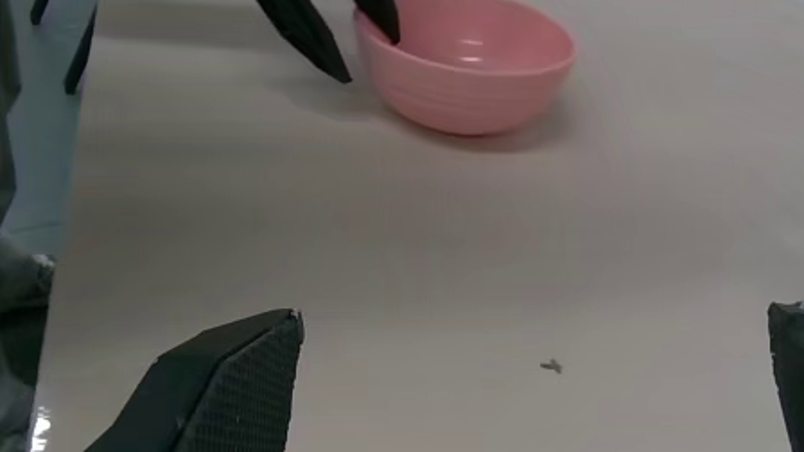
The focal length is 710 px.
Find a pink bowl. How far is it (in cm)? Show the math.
Pixel: (449, 92)
Endpoints: (359, 42), (560, 82)
Apparent size = sqrt((560 - 359)**2 + (82 - 42)**2) = 205 px
True size ~ 11.0 cm
Distance from the camera = focal length * true size / apparent size = 710 * 11.0 / 205 = 38.1 cm
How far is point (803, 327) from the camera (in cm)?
9.2
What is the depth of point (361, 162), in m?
0.366
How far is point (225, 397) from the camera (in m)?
0.074
